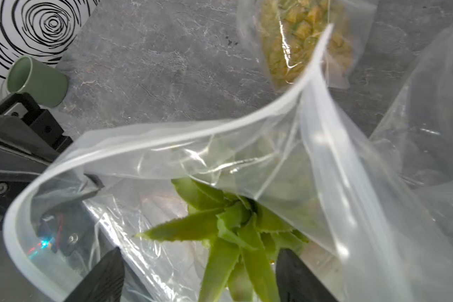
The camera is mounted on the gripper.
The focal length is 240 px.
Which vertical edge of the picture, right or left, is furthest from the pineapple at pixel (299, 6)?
Left.
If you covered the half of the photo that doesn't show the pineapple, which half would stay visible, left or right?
Right.
